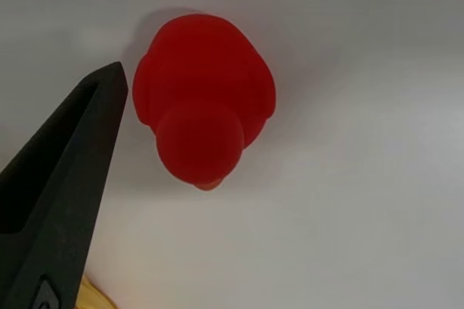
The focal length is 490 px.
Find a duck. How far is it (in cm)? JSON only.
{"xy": [203, 95], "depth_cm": 14.9}
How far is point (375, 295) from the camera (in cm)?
20.9
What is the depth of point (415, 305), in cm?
21.1
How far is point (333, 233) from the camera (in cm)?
19.8
